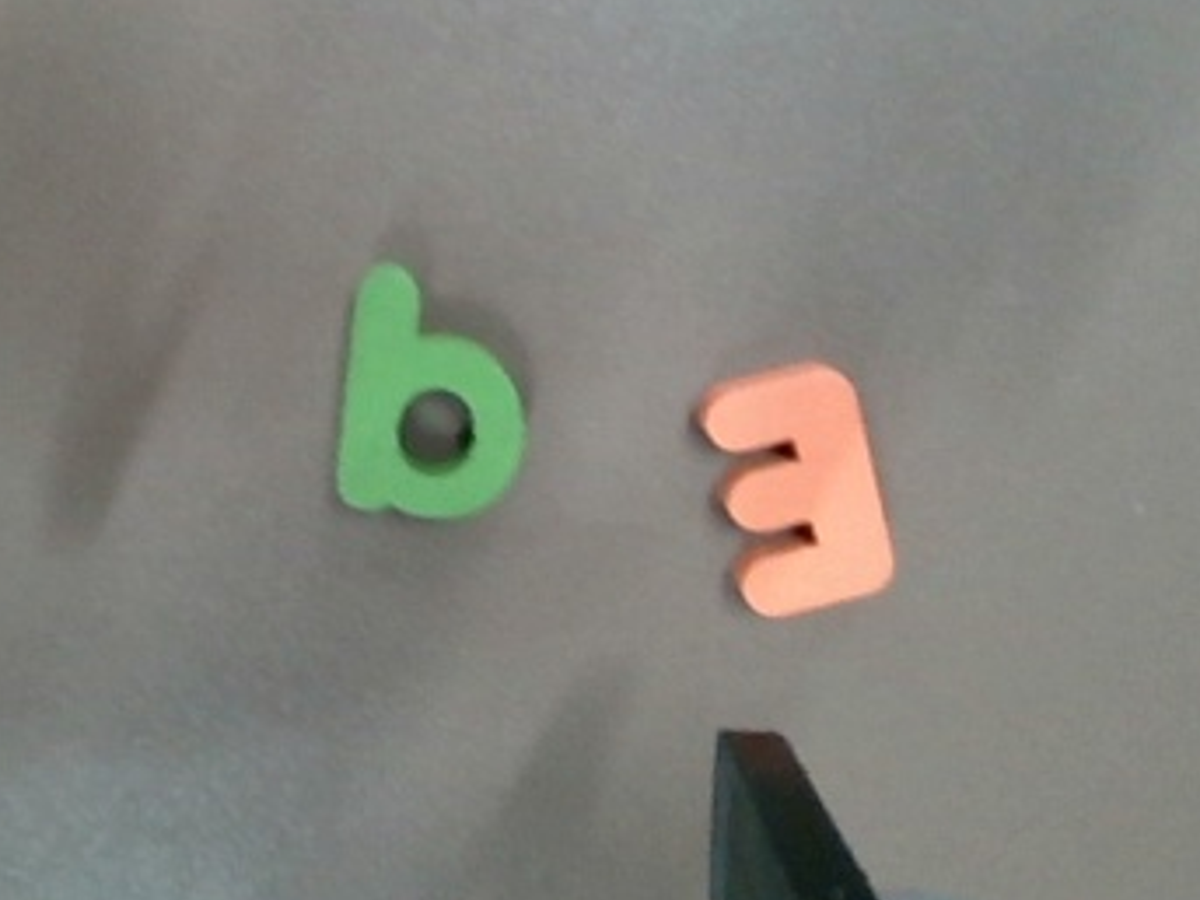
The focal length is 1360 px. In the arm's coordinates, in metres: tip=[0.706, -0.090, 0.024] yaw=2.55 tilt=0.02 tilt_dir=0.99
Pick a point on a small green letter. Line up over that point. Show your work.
Small green letter: at (397, 362)
Going straight down, the gripper lands at: (331, 692)
Error right in the image: about 0.010 m
Error up in the image: about 0.049 m
Image right, in the arm's axes = (cos(yaw), sin(yaw)) = (cos(2.55), sin(2.55)) = (-0.830, 0.558)
Image up, in the arm's axes = (-sin(yaw), cos(yaw)) = (-0.558, -0.830)
Move = error right * image right + error up * image up = 0.010 * (-0.830, 0.558) + 0.049 * (-0.558, -0.830) = (-0.036, -0.035) m
New position = tip + move = (0.706, -0.090) + (-0.036, -0.035) = (0.670, -0.125) m
Length of the move = sqrt((-0.036)^2 + (-0.035)^2) = 0.050 m
Lined up before the move (within 0.02 m)? 0.050 >= 0.02, so no
